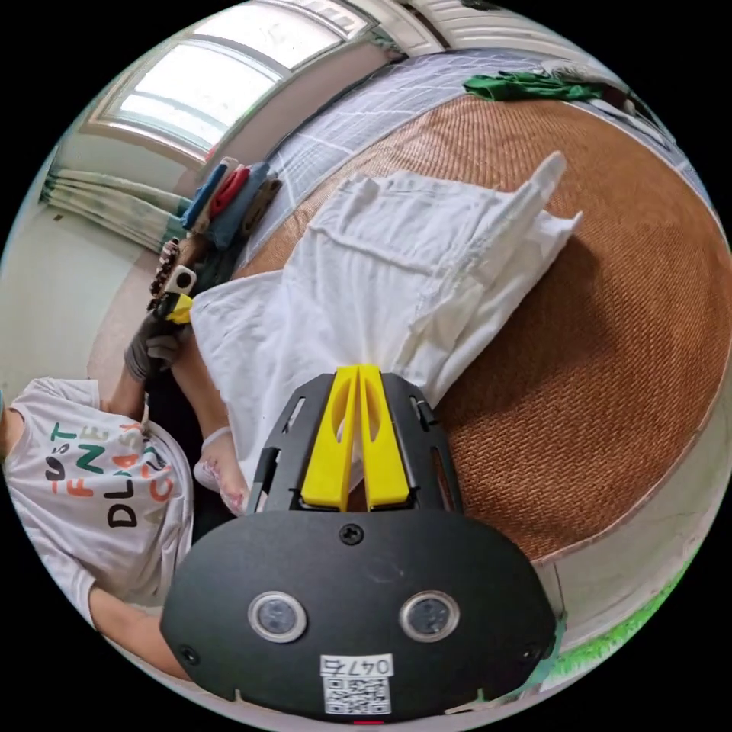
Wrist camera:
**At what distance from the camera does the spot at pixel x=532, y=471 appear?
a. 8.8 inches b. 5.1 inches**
b

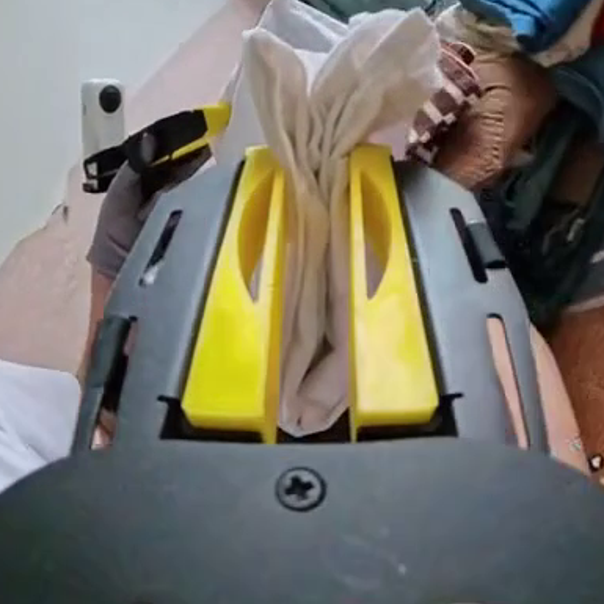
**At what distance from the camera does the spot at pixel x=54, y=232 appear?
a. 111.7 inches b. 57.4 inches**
b

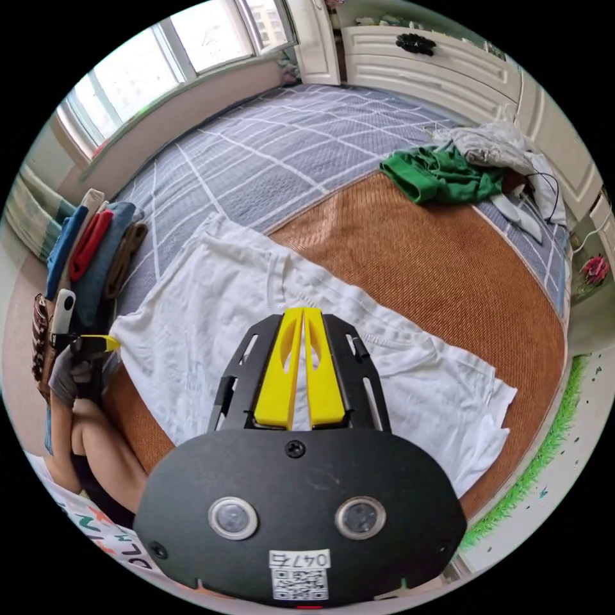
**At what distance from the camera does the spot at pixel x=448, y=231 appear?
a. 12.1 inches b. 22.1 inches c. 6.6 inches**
a

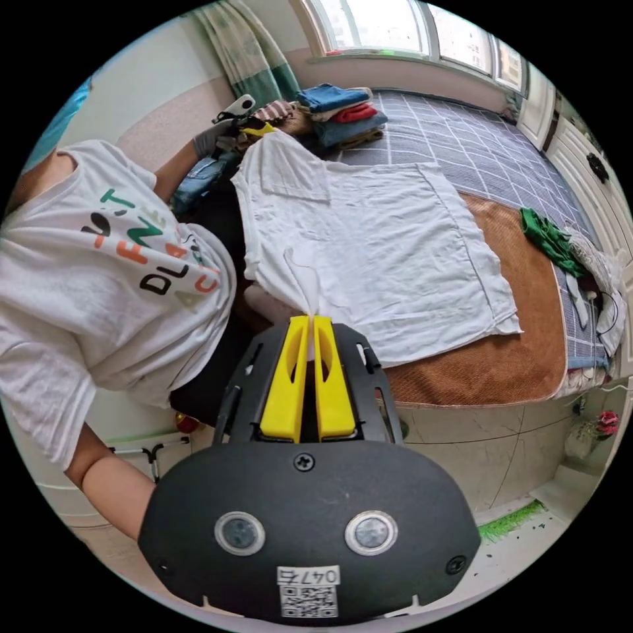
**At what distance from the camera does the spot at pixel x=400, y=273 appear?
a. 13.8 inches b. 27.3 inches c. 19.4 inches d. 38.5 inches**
c

